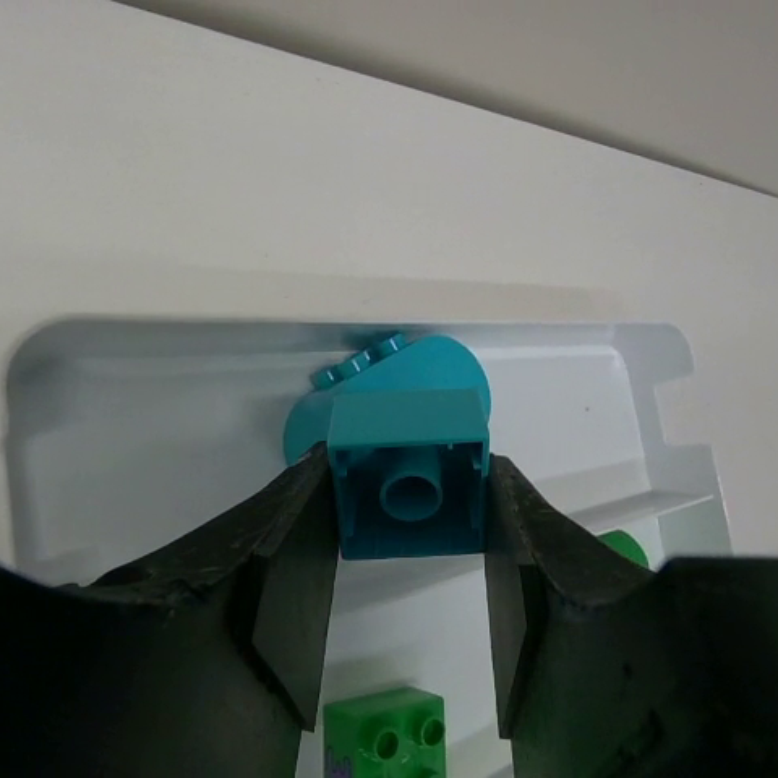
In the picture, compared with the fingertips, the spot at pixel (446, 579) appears lower.
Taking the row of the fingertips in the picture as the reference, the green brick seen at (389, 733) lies below it.
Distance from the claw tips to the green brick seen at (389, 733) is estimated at 9 centimetres.
